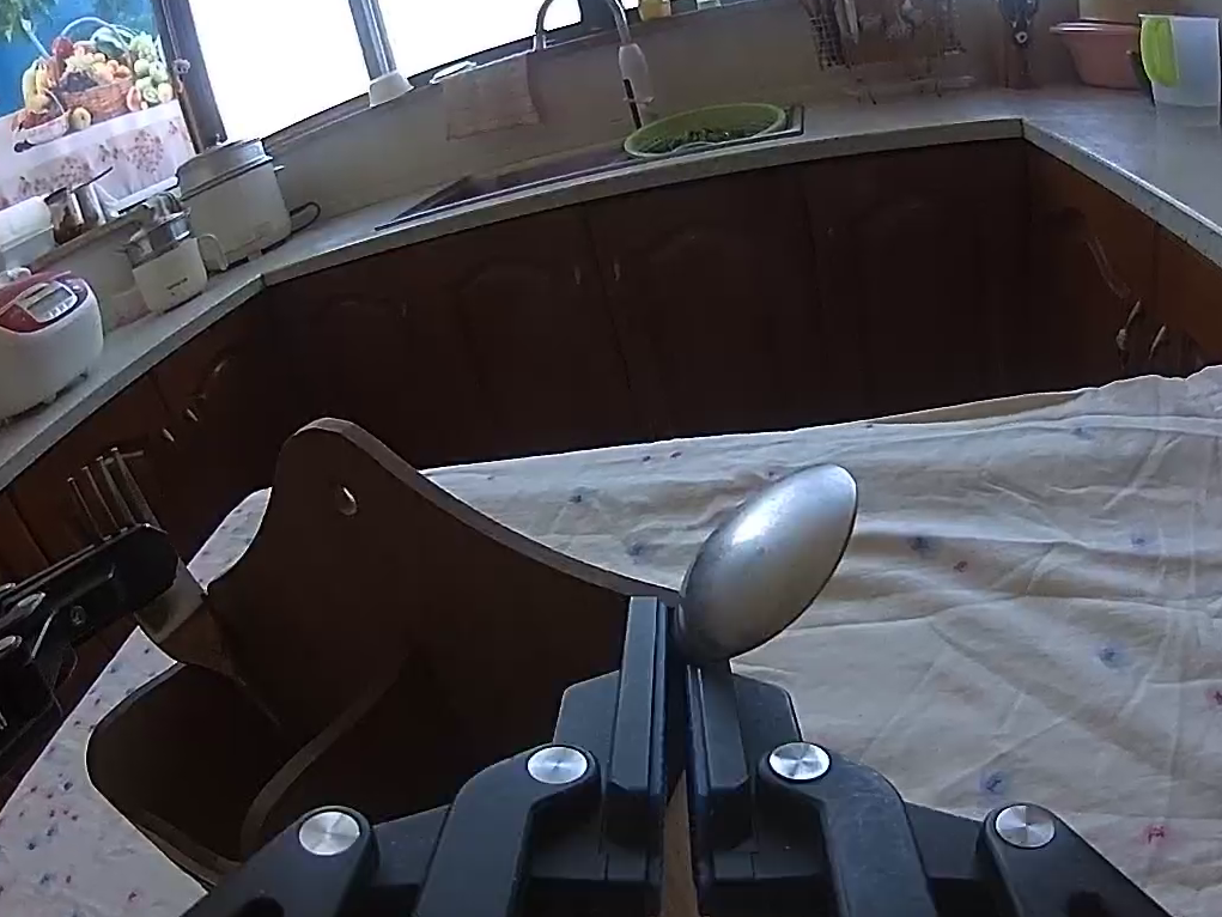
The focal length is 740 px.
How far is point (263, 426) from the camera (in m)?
1.31
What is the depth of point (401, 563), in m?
0.14
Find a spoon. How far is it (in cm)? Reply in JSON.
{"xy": [764, 565], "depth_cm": 10.3}
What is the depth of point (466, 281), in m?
1.26
